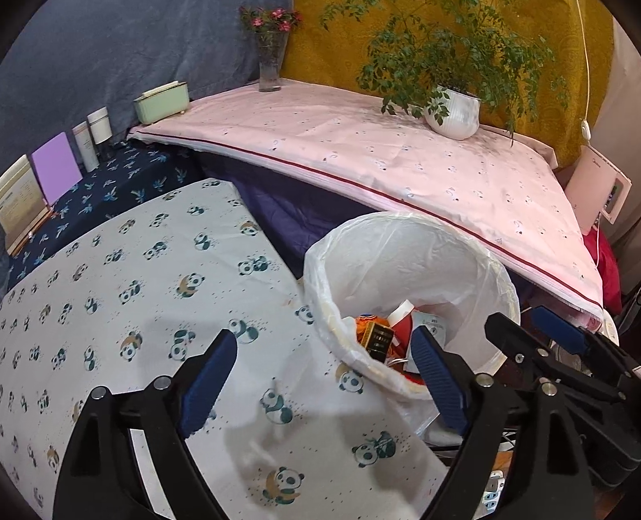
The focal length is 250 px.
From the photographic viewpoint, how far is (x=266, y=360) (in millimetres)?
211

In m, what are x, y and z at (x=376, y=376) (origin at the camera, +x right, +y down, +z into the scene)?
(0.047, 0.098, 0.193)

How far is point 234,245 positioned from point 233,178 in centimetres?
50.3

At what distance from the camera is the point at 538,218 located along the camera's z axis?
34.5 centimetres

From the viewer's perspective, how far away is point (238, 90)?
2.926 ft

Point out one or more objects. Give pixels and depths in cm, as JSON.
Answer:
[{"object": "panda-print sheet", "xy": [128, 305], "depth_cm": 23.7}]

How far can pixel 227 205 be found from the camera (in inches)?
14.51

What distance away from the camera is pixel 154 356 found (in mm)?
202

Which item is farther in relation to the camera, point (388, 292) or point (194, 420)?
point (388, 292)

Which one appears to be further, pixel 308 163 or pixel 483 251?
pixel 308 163

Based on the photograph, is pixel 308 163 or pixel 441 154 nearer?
pixel 308 163

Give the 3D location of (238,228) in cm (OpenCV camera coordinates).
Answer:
(-11.2, -4.4, 33.2)

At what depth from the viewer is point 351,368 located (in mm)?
210

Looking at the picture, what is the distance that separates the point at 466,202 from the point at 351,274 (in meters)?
0.22

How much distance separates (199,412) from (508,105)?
2.318ft

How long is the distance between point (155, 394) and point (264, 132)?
19.88 inches

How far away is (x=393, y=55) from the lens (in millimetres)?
458

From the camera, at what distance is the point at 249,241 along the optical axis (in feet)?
1.03
